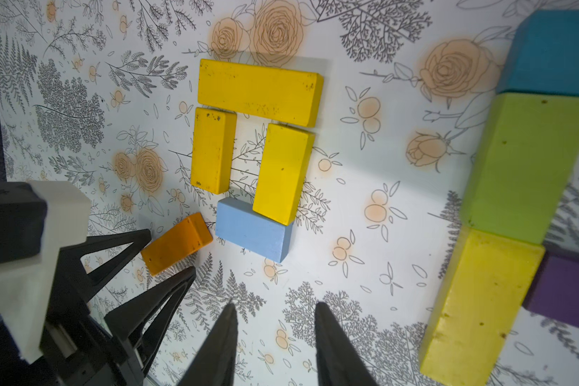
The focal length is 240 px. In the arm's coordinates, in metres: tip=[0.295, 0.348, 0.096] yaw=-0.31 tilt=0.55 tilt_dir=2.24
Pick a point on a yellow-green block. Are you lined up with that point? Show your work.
Yellow-green block: at (289, 142)
Going straight down, the gripper lands at: (326, 238)
Gap right in the image: about -0.023 m
Gap up in the image: about 0.063 m
Image right, in the arm's axes = (cos(yaw), sin(yaw)) = (cos(-0.31), sin(-0.31)) = (0.952, -0.305)
Image up, in the arm's axes = (-sin(yaw), cos(yaw)) = (0.305, 0.952)
Move = gap right * image right + gap up * image up = -0.023 * (0.952, -0.305) + 0.063 * (0.305, 0.952) = (-0.003, 0.067) m
Target = tip + move = (0.295, 0.348) + (-0.003, 0.067) = (0.292, 0.415) m
Length of the move = sqrt((-0.003)^2 + 0.067^2) = 0.067 m
Lined up (within 0.02 m)? 0.067 >= 0.02, so no
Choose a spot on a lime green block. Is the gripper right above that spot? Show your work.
Lime green block: at (537, 126)
Going straight down, the gripper lands at: (326, 238)
Gap right in the image: about 0.092 m
Gap up in the image: about 0.070 m
Image right, in the arm's axes = (cos(yaw), sin(yaw)) = (cos(-0.31), sin(-0.31)) = (0.952, -0.305)
Image up, in the arm's axes = (-sin(yaw), cos(yaw)) = (0.305, 0.952)
Move = gap right * image right + gap up * image up = 0.092 * (0.952, -0.305) + 0.070 * (0.305, 0.952) = (0.109, 0.039) m
Target = tip + move = (0.295, 0.348) + (0.109, 0.039) = (0.404, 0.387) m
Length of the move = sqrt(0.109^2 + 0.039^2) = 0.116 m
Lined up (within 0.02 m)? 0.116 >= 0.02, so no
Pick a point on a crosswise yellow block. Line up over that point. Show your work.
Crosswise yellow block: at (274, 93)
Going straight down, the gripper lands at: (326, 238)
Gap right in the image: about -0.033 m
Gap up in the image: about 0.091 m
Image right, in the arm's axes = (cos(yaw), sin(yaw)) = (cos(-0.31), sin(-0.31)) = (0.952, -0.305)
Image up, in the arm's axes = (-sin(yaw), cos(yaw)) = (0.305, 0.952)
Move = gap right * image right + gap up * image up = -0.033 * (0.952, -0.305) + 0.091 * (0.305, 0.952) = (-0.004, 0.097) m
Target = tip + move = (0.295, 0.348) + (-0.004, 0.097) = (0.291, 0.445) m
Length of the move = sqrt((-0.004)^2 + 0.097^2) = 0.097 m
Lined up before moving (within 0.02 m)? 0.097 >= 0.02, so no
